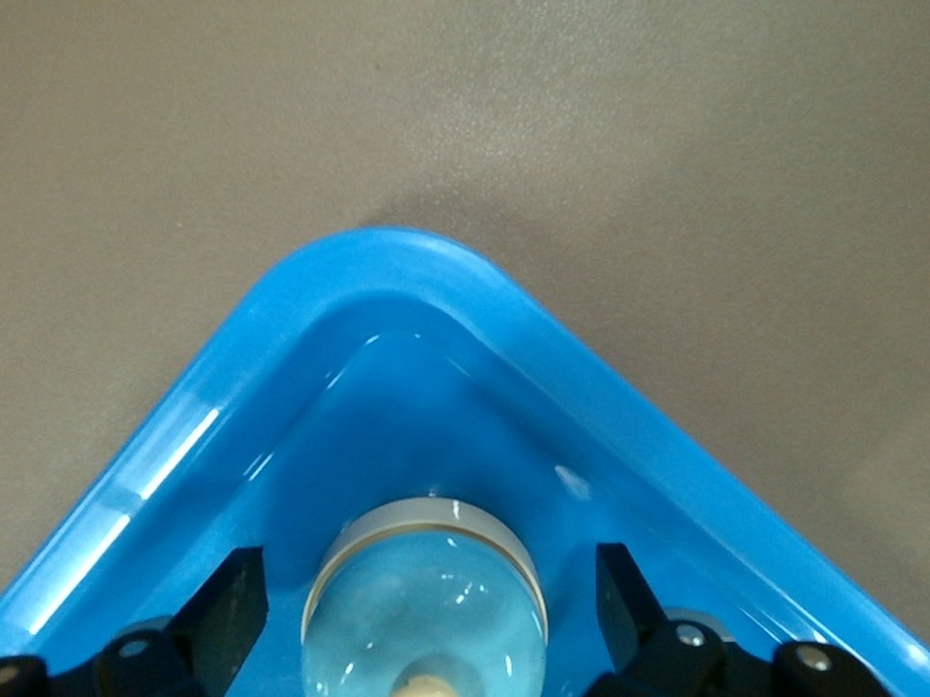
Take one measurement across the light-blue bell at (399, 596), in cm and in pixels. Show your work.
Actual size ~ 5.7 cm
Endpoints: (308, 596), (542, 596)
Apparent size = 542 - 308 = 234 px
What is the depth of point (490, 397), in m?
0.149
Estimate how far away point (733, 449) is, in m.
0.157
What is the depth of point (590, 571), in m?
0.157
